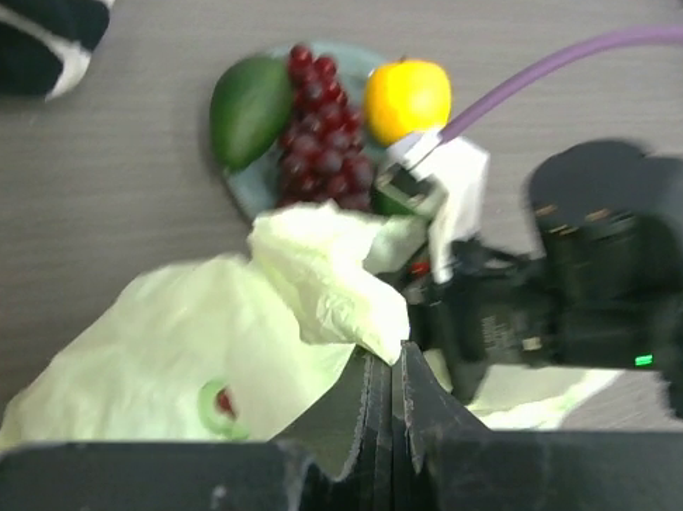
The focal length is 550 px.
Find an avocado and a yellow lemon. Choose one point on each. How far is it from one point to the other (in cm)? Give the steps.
Avocado: pixel (252, 96), depth: about 40.7 cm
Yellow lemon: pixel (408, 91), depth: about 45.8 cm
Offset in the image plane: about 11.8 cm
Depth offset = 45.8 - 40.7 = 5.1 cm
Total distance = sqrt(offset in the image plane^2 + depth offset^2) = sqrt(11.8^2 + 5.1^2) = 12.9 cm
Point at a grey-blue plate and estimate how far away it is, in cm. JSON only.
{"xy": [252, 187], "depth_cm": 45.0}
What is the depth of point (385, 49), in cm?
55.5
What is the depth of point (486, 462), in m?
0.033
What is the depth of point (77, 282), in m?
0.399
